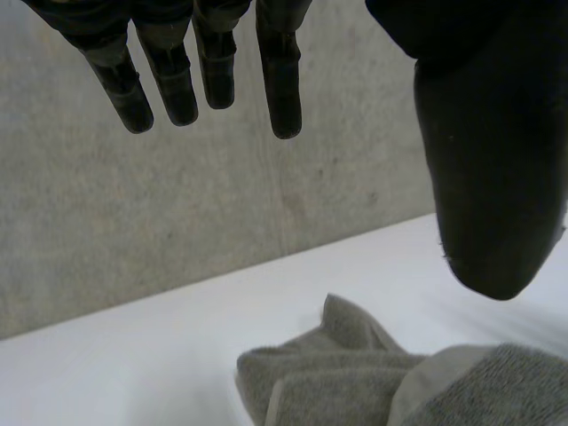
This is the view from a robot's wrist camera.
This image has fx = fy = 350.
I'm trying to figure out how much farther back pixel column 239, row 181 is than pixel column 384, row 311. Any idea? Give it in m. Tell me briefly.
About 0.191 metres further away.
Give me the depth of pixel column 308, row 305. Give it in m. Tell me briefly.
Roughly 0.500 metres from the viewpoint.
Find the depth of pixel column 16, row 280. Give it in m. Tell me briefly.
0.552 metres or so.
How far is pixel column 4, row 339 from me, looking through this camera? Give it in m. Answer in a sentence.
That's 0.561 metres.
Estimate depth: pixel column 209, row 234. Give it in m. Tell me briefly.
Looks like 0.645 metres.
